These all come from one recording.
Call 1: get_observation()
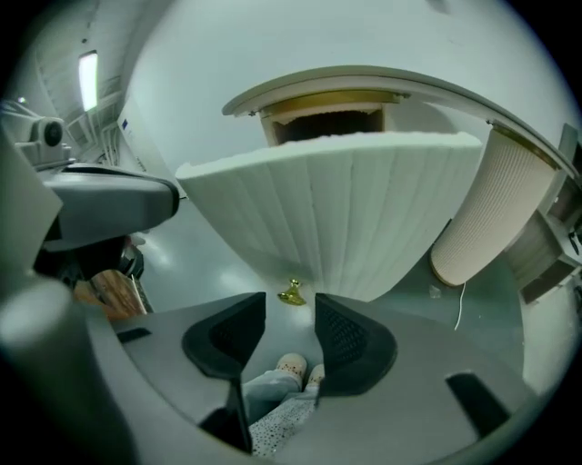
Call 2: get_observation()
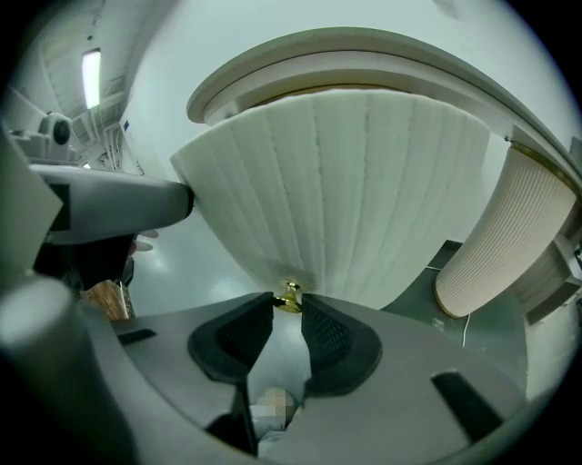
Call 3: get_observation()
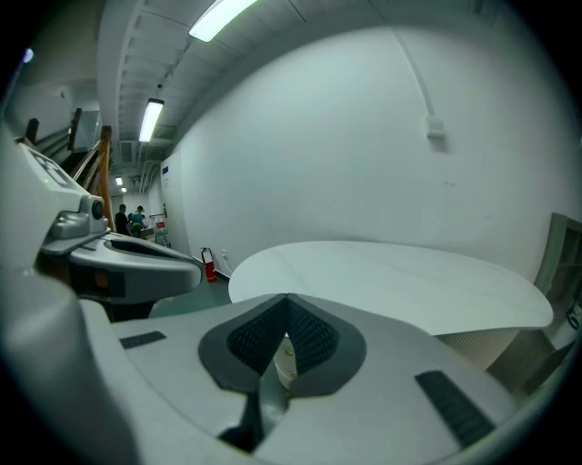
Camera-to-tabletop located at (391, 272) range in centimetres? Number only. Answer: 37.9
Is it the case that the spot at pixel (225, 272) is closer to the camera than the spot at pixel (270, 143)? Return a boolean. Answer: False
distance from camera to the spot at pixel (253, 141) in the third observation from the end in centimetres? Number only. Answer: 87.8
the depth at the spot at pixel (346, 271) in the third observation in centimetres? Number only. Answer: 42.5
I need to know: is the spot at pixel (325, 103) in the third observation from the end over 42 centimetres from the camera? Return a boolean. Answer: False
